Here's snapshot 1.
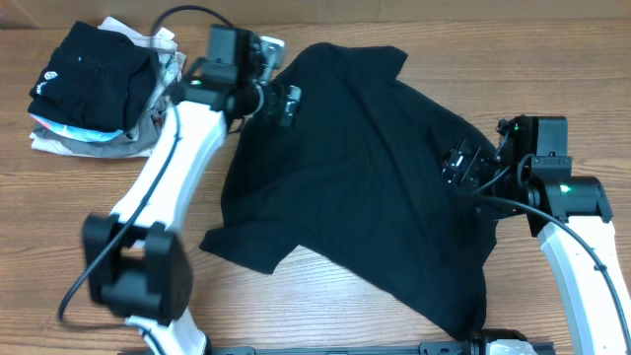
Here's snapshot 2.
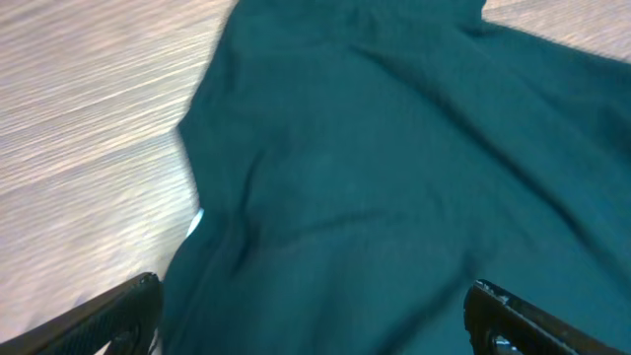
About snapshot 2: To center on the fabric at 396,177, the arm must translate right.
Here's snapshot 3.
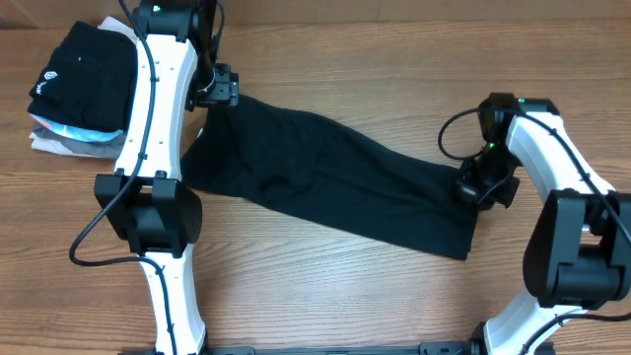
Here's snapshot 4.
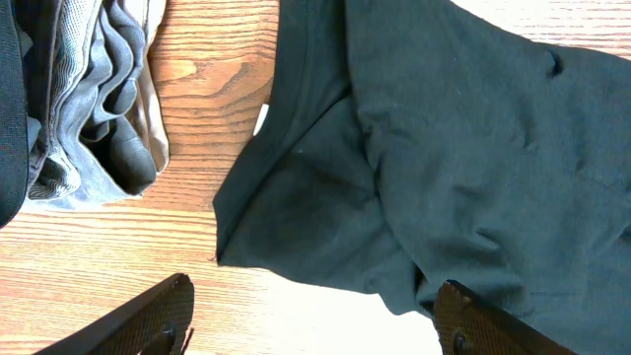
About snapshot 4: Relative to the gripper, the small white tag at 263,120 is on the left.
